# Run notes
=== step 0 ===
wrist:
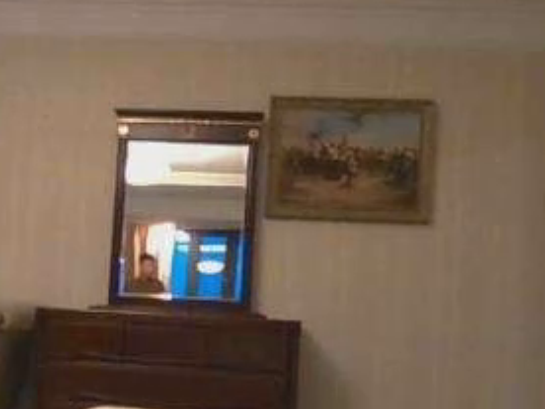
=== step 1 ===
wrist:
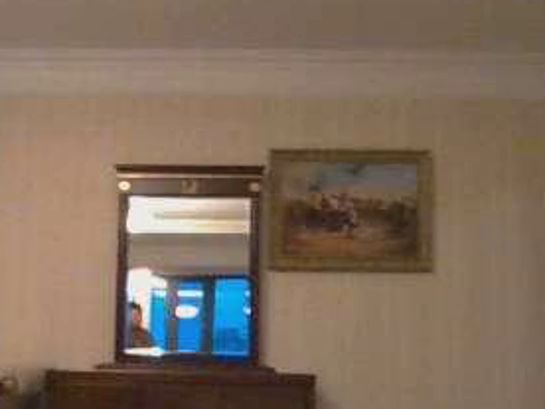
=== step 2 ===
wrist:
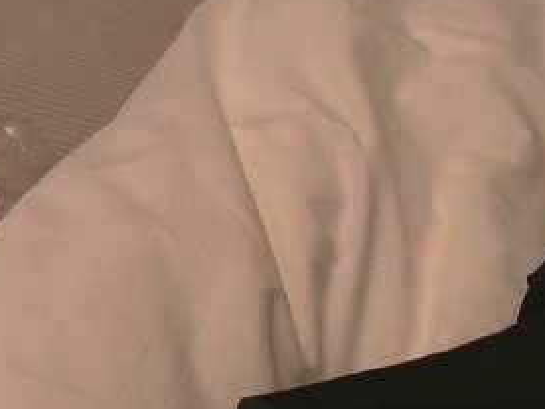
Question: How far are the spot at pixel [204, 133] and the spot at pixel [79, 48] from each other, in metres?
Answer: Roughly 0.47 m.

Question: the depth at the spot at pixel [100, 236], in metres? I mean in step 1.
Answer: That's 3.60 m.

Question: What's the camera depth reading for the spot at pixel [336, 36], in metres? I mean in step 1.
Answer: I'd estimate 3.65 m.

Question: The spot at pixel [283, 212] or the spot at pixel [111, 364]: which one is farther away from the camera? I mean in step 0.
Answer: That would be the spot at pixel [283, 212].

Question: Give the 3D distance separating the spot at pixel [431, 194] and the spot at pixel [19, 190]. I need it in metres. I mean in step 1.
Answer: They're about 1.94 m apart.

